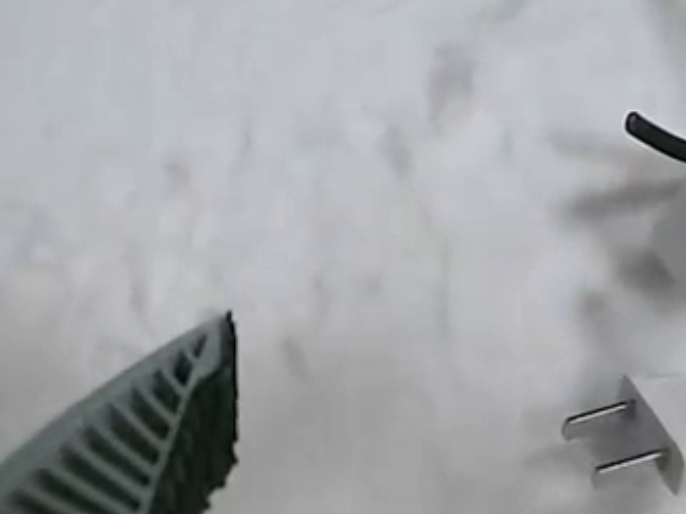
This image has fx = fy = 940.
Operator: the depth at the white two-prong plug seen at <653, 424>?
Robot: around 18.1cm
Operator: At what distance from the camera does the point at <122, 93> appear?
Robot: around 22.1cm
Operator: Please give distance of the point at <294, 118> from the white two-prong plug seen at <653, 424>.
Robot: around 9.8cm
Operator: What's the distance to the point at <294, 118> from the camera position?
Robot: around 21.6cm
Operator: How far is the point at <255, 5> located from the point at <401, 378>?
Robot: around 9.8cm
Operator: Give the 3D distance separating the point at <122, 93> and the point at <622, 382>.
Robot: around 12.8cm
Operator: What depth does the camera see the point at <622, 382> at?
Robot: around 18.5cm
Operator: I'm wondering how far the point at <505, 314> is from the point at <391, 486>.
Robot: around 4.2cm
